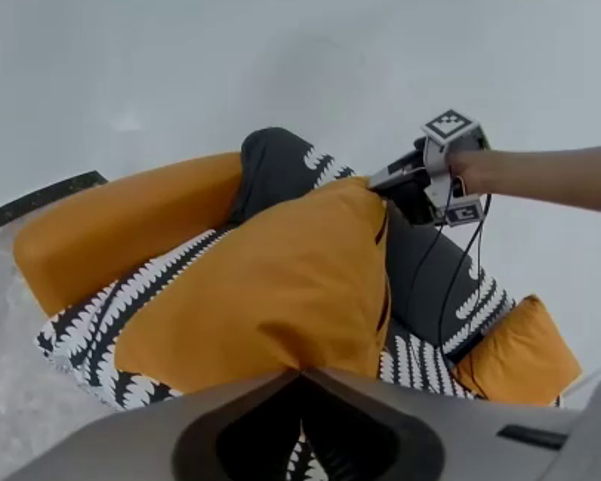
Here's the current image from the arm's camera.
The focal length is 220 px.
Is pixel (407, 144) at less than 0.98m from the camera?
Yes.
Which would the camera see as farther away: pixel (462, 169) or pixel (453, 345)?
Pixel (453, 345).
I'd like to know which is nearer the camera: pixel (231, 156) or pixel (104, 98).
Pixel (231, 156).
Range to pixel (432, 239)?
0.592m.
Let me know the depth of pixel (410, 281).
0.619m.
If I drew a straight line from pixel (104, 98) to pixel (231, 156), how long would it be?
0.761m.
how far is it pixel (407, 144) to pixel (453, 345)
0.642m.
